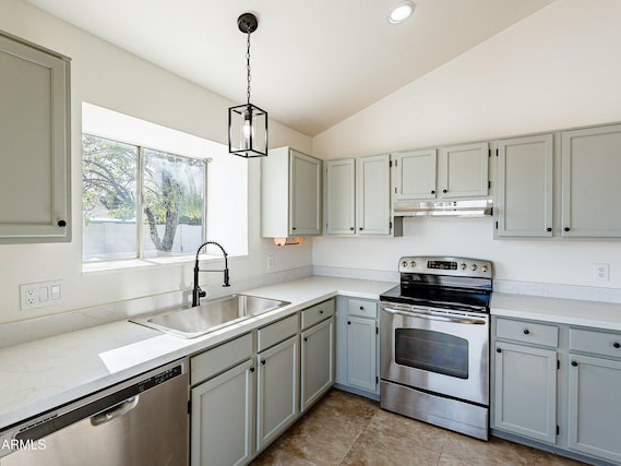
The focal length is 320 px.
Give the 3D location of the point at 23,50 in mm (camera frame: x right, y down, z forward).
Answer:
(-1101, -700, 1251)

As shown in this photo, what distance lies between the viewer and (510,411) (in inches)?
83.8

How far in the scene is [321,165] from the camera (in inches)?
127

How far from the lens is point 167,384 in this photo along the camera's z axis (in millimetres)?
1423

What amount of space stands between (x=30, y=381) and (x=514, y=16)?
3.68 m

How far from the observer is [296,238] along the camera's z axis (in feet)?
10.5

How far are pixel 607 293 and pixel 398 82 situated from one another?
2372mm

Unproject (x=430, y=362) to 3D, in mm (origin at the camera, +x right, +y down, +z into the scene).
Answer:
(903, 974, 2381)

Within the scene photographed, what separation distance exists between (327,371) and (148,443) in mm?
1598

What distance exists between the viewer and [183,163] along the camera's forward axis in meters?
2.69

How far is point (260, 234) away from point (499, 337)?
204 centimetres

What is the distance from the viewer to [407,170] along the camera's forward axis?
2.76 meters

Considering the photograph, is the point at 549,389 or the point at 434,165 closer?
the point at 549,389

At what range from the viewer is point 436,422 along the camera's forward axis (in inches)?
92.4

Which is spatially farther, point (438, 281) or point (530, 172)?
point (438, 281)

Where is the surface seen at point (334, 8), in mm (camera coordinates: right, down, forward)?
(148, -1362, 1935)

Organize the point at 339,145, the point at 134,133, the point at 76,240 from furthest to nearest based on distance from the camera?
the point at 339,145 > the point at 134,133 > the point at 76,240

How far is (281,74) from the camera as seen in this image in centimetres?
243

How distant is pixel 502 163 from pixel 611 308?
1205mm

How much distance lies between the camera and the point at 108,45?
5.97 ft

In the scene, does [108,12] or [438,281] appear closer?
[108,12]

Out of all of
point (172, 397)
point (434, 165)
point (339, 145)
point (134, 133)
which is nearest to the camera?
point (172, 397)

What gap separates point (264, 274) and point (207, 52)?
5.92ft
